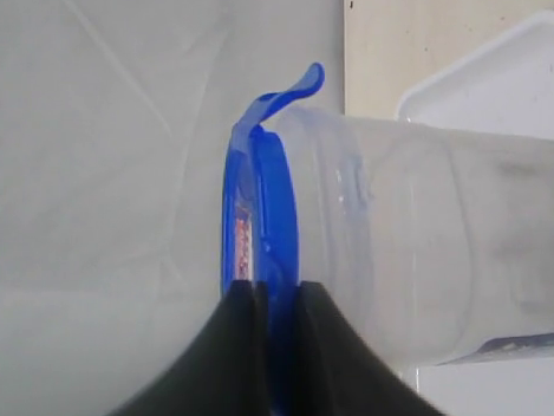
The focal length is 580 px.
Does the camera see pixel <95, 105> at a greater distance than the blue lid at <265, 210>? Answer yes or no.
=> Yes
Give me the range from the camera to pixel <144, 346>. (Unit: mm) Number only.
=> 532
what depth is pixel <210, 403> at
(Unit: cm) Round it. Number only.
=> 7
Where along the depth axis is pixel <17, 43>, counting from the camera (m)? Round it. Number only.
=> 0.52
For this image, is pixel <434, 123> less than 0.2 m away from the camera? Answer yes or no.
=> No
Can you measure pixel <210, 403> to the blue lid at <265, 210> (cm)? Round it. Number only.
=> 6
